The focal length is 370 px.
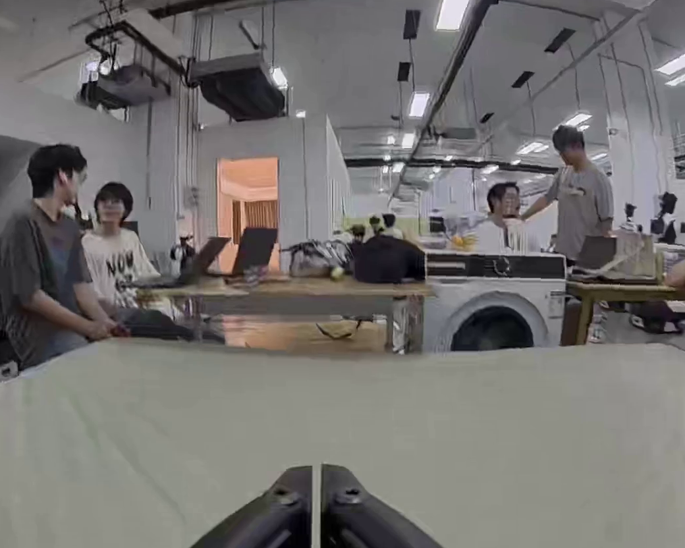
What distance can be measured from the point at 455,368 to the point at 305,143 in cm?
591.1

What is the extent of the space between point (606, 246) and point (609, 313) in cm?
346.1

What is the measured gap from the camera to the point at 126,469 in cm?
39.8

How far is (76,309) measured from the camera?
121.6cm

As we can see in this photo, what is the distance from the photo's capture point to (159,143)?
5.53 m

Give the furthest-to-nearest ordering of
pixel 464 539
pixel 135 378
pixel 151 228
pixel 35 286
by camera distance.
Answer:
pixel 151 228
pixel 35 286
pixel 135 378
pixel 464 539

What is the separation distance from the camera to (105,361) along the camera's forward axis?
82.7cm

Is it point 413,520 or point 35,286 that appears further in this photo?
point 35,286

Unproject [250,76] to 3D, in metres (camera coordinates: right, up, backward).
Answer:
(-1.245, 2.834, -4.794)

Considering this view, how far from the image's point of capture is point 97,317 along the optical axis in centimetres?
125.7

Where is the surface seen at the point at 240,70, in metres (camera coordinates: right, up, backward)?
(-1.355, 2.879, -4.652)

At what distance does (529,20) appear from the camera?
5476mm

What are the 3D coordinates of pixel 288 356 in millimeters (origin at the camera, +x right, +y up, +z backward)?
(-144, -221, -987)

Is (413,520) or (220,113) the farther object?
(220,113)

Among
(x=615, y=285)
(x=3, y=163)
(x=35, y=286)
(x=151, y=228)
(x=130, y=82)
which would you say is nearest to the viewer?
(x=35, y=286)

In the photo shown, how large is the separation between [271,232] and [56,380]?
1.12m

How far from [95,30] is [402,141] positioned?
6453mm

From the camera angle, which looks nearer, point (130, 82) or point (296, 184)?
point (130, 82)

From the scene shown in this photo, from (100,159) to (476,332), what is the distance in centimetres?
559.0

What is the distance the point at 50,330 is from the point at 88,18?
17.090 ft

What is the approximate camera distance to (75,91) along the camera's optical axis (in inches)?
172.54

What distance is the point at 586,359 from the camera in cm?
92.5

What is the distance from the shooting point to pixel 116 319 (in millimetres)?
1326
